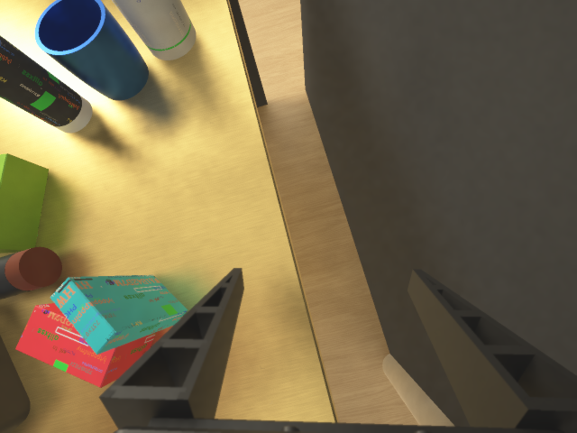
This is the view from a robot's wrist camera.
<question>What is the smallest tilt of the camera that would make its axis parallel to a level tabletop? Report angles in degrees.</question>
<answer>approximately 76°</answer>
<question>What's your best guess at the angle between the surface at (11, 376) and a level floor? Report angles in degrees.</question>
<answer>approximately 90°</answer>
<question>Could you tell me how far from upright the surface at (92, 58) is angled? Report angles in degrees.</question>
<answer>approximately 1°</answer>
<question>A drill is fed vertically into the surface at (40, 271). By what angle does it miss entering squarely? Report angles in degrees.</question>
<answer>approximately 90°</answer>
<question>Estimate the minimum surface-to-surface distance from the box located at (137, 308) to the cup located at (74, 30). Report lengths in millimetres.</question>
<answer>approximately 227mm</answer>
